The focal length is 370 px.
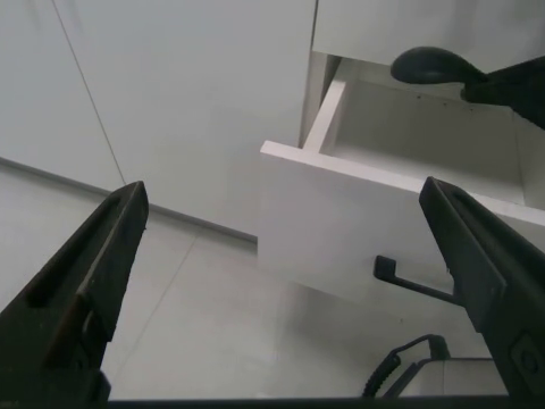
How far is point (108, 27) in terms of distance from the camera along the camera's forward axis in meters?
0.510

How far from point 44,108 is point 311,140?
0.550 m

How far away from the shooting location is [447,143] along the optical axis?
2.020ft

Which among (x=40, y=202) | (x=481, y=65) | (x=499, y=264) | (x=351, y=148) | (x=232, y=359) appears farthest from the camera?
(x=40, y=202)

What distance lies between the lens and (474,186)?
56.2cm

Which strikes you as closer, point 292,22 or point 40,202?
point 292,22

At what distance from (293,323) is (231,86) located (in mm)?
472

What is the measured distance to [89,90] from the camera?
0.612 m

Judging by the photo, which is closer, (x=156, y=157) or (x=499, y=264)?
(x=499, y=264)

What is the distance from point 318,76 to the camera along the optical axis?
481 mm

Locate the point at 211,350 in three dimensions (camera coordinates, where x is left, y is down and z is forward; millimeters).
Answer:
(120, 283, 717)

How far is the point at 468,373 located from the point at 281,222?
13.77 inches

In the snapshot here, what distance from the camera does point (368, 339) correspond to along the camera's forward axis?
28.76 inches

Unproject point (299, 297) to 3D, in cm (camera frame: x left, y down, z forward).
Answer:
(-5.3, 19.3, 78.4)

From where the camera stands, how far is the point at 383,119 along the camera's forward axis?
0.644 meters

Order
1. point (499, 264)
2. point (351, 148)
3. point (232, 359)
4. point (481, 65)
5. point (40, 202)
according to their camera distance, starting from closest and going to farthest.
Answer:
point (499, 264) → point (481, 65) → point (351, 148) → point (232, 359) → point (40, 202)

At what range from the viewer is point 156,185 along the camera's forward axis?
753mm

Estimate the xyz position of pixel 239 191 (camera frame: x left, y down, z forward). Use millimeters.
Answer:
(64, -24, 686)

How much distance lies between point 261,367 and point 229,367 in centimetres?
6.0

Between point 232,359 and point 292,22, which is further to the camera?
point 232,359

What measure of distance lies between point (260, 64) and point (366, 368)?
1.843ft

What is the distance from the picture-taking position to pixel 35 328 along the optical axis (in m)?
0.072

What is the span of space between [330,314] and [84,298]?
72.7cm
